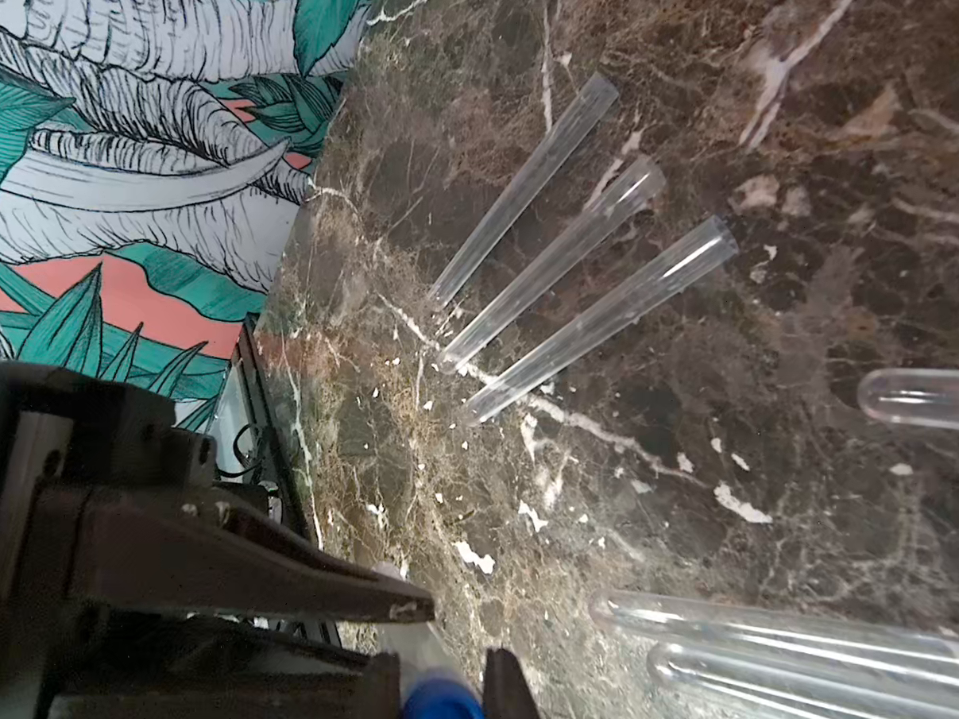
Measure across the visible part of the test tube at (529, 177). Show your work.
Physical size ≈ 14.9 cm
Endpoints: (432, 296), (609, 81)
Apparent size = √((609 − 432)² + (296 − 81)²) = 278 px
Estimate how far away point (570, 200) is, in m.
0.265
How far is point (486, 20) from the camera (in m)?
0.361
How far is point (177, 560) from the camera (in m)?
0.113
